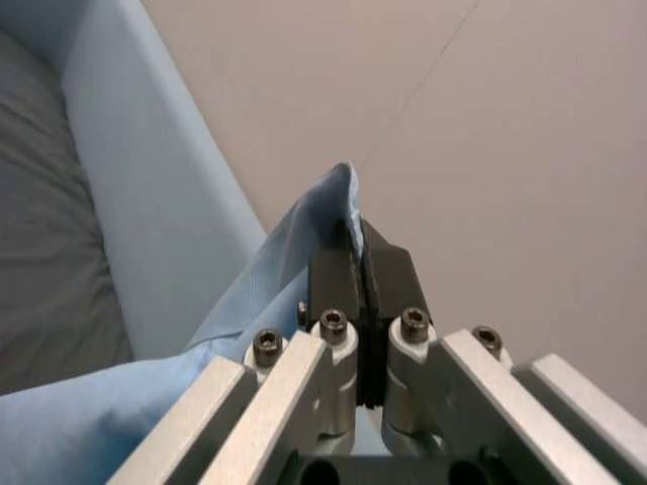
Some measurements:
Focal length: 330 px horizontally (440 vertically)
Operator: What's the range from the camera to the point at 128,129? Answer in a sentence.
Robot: The point at 128,129 sits 37.6 inches from the camera.
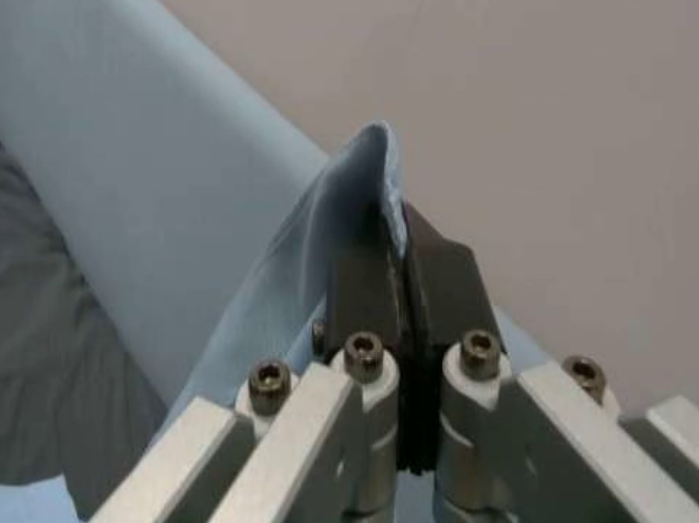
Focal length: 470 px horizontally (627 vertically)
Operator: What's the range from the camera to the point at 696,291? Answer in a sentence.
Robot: The point at 696,291 sits 21.1 inches from the camera.
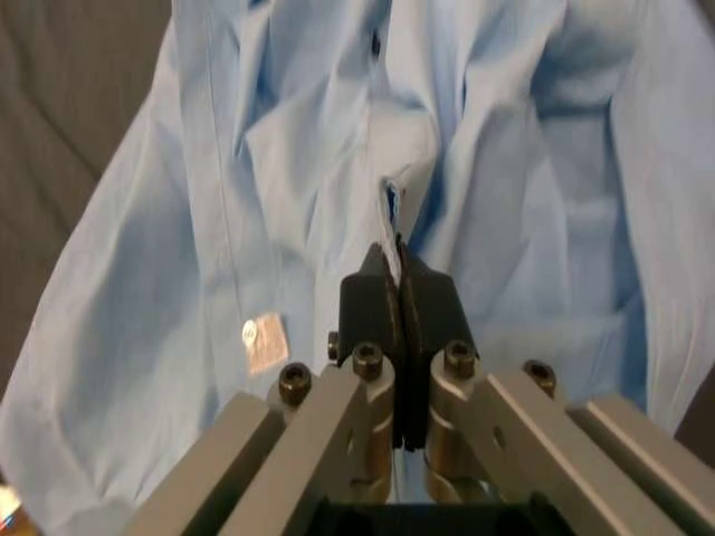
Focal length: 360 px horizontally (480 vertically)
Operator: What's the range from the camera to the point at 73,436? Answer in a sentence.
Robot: The point at 73,436 sits 10.1 inches from the camera.
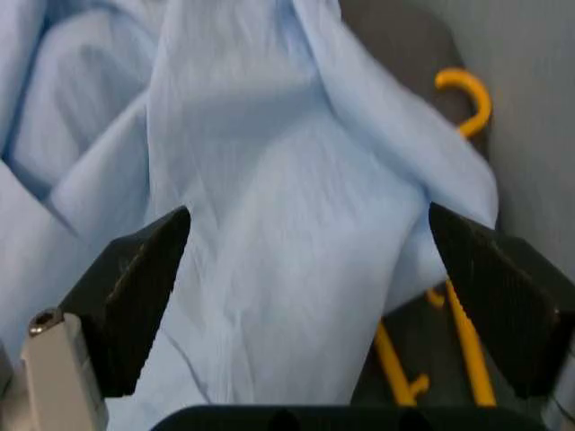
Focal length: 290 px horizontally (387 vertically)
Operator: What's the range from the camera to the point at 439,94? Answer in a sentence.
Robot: The point at 439,94 sits 12.0 inches from the camera.
